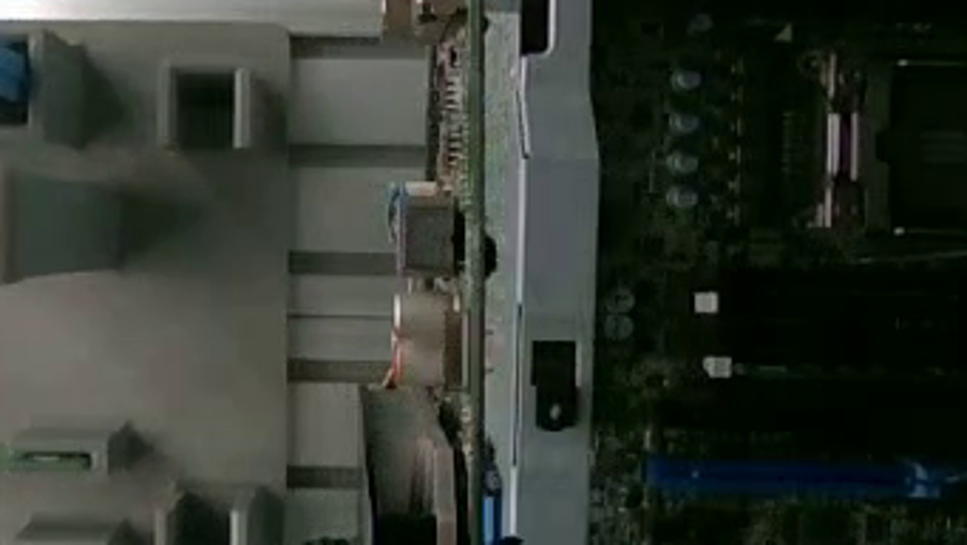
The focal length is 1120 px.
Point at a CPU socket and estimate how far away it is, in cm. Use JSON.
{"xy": [945, 134], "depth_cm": 38.6}
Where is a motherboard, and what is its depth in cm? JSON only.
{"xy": [940, 290], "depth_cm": 38.7}
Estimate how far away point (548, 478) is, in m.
0.24
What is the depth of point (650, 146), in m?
0.39
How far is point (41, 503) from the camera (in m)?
0.41
